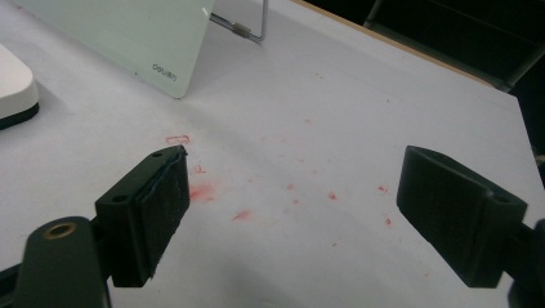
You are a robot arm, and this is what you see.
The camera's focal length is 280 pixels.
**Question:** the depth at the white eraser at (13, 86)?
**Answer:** ~14.5 centimeters

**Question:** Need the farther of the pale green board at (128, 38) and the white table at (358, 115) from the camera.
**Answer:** The white table

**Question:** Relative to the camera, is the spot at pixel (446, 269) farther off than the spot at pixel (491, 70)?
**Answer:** No

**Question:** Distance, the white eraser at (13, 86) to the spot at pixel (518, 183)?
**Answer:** ~36.4 centimeters

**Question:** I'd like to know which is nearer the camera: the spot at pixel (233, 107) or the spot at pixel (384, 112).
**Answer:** The spot at pixel (233, 107)

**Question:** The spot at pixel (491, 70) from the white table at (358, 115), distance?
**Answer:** ~153.5 centimeters

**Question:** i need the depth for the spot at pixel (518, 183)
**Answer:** ~23.9 centimeters

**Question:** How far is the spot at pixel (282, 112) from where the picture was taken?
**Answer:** ~22.5 centimeters

